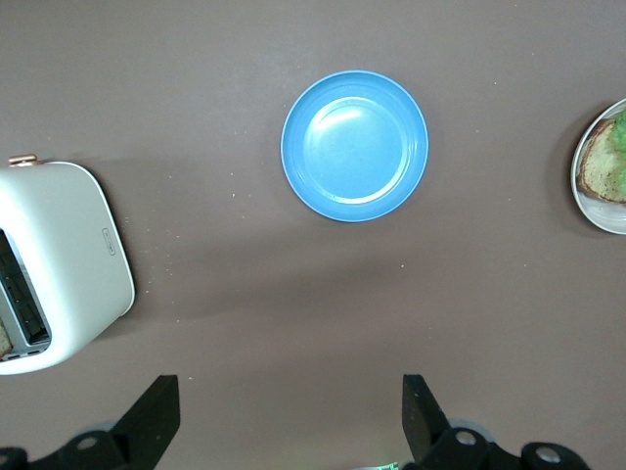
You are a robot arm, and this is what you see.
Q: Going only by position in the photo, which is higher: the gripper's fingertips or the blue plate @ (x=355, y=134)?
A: the blue plate @ (x=355, y=134)
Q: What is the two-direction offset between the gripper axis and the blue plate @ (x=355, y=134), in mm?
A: right by 63 mm, up by 173 mm
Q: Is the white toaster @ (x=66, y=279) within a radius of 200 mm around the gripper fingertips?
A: no
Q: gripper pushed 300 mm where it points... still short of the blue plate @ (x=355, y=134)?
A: yes
